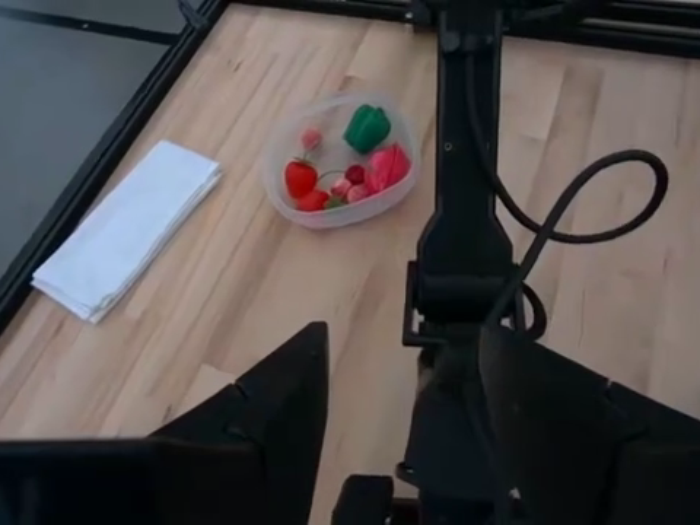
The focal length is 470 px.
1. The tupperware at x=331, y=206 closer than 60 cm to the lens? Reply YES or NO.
YES
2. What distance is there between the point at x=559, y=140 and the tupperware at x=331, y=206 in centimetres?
28.0 cm
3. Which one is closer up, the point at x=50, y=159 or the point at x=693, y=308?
the point at x=693, y=308
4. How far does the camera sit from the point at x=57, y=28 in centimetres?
225.1 cm
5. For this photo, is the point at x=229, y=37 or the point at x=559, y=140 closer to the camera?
the point at x=559, y=140
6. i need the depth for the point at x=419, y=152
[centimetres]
52.2 cm
